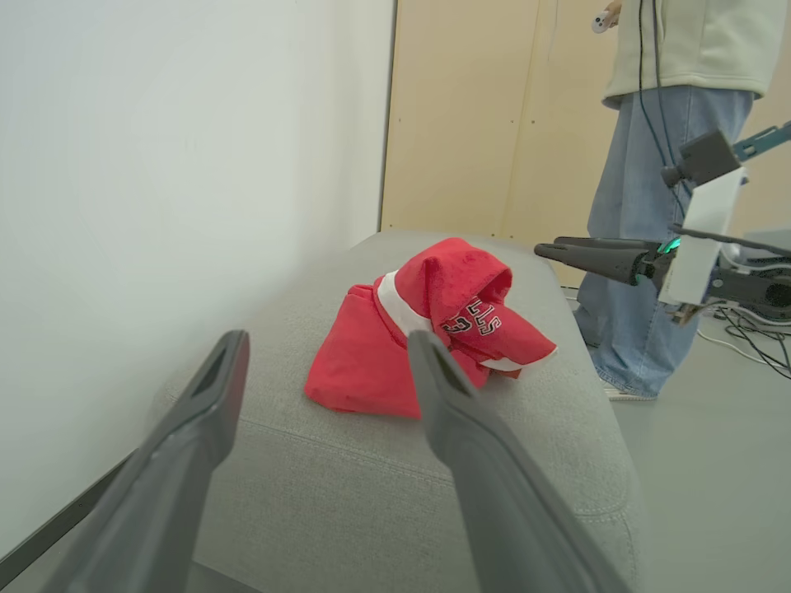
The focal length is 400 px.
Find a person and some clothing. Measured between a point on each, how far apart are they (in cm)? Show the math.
Person: pixel (666, 124), depth ≈ 85.2 cm
Clothing: pixel (354, 371), depth ≈ 42.6 cm
Difference in the image plane ≈ 85.6 cm
Depth difference = 85.2 − 42.6 = 42.6 cm
Distance = √(difference in the image plane² + depth difference²) = √(85.6² + 42.6²) = 95.6 cm
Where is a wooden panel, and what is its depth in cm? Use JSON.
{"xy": [468, 108], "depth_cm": 180.4}
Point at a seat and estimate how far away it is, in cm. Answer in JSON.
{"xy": [387, 486], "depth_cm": 39.5}
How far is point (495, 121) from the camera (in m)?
1.792
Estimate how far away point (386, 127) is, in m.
1.951
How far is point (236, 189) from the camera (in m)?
0.984
